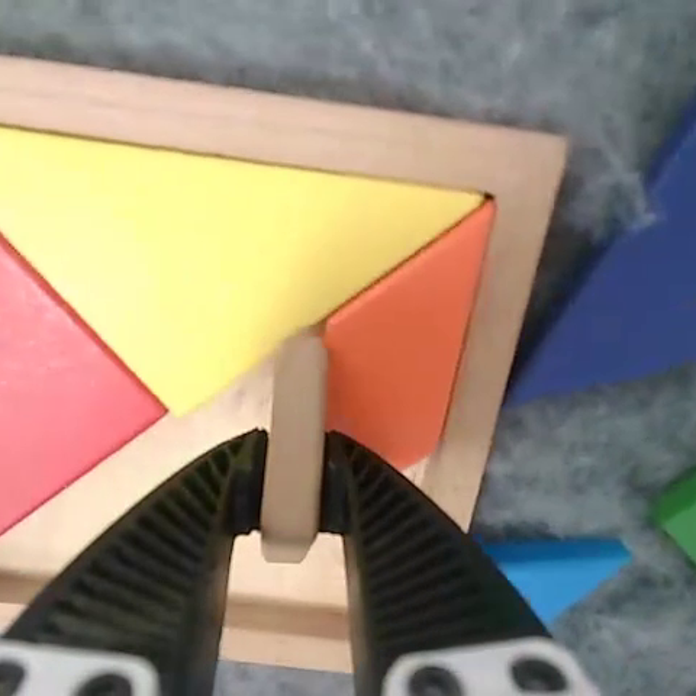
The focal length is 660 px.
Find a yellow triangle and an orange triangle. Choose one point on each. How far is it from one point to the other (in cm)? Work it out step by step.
Yellow triangle: at (192, 245), depth ≈ 11.7 cm
Orange triangle: at (402, 364), depth ≈ 12.4 cm
Difference across the image ≈ 4.4 cm
Depth difference = 12.4 − 11.7 = 0.7 cm
Distance = √(difference across the image² + depth difference²) = √(4.4² + 0.7²) = 4.5 cm
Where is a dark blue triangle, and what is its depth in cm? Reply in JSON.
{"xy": [663, 276], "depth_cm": 11.6}
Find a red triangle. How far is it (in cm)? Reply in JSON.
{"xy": [2, 347], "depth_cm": 12.6}
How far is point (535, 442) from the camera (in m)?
0.140
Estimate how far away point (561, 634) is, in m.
0.158
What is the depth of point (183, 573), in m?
0.089
